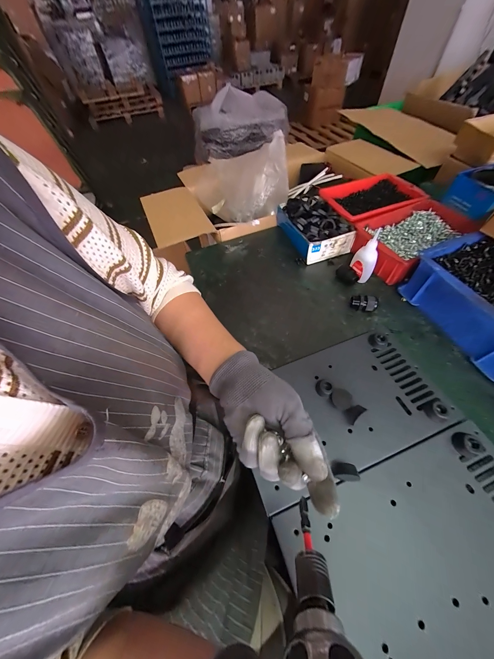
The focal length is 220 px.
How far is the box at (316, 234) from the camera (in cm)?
48.5
